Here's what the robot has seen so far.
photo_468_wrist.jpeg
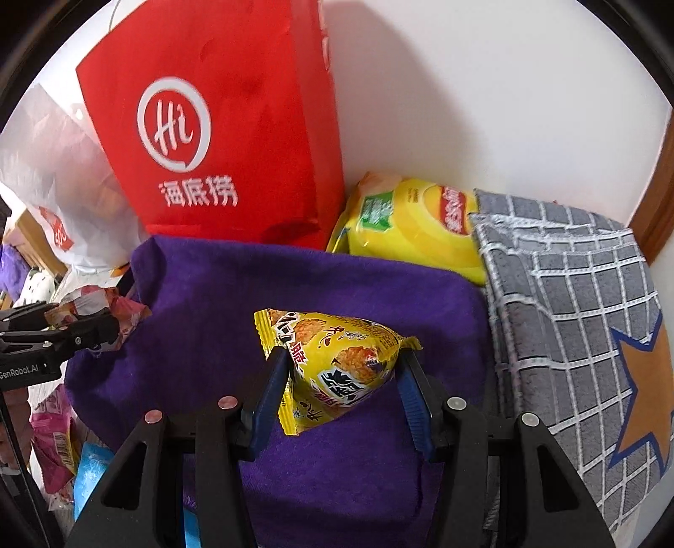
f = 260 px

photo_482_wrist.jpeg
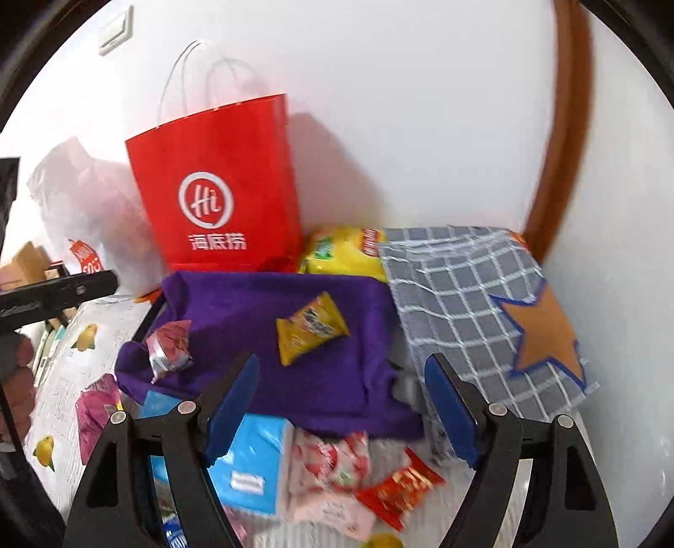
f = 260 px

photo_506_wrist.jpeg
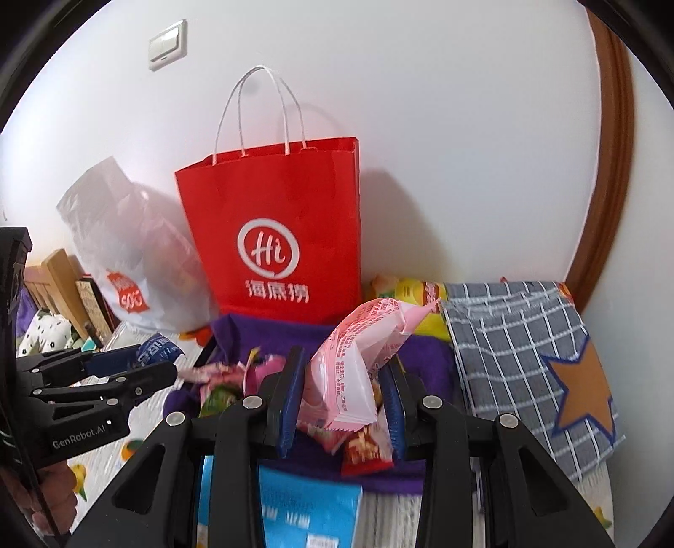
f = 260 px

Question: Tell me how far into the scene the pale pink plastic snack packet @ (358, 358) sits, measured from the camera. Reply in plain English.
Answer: Approximately 3 in.

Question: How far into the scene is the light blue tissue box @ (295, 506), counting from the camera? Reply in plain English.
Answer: Estimated at 6 in.

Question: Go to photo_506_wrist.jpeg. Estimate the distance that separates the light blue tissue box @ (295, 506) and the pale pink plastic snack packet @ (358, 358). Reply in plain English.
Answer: That's roughly 7 in.

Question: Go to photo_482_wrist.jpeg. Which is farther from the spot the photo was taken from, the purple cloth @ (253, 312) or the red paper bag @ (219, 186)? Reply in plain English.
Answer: The purple cloth, by depth.

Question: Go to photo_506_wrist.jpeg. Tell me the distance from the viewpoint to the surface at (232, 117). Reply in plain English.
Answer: Close to 12 in.

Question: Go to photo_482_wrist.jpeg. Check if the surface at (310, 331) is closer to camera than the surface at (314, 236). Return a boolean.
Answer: True

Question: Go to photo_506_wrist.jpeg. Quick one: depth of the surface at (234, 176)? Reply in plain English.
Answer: It's about 10 in away.

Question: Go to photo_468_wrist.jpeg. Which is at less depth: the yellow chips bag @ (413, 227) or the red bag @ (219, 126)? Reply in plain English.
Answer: The red bag, I think.

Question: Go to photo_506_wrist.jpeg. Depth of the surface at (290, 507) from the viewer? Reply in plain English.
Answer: Roughly 6 in from the viewpoint.

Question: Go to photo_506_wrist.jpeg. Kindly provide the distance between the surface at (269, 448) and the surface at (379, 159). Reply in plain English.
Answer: It's about 14 in.

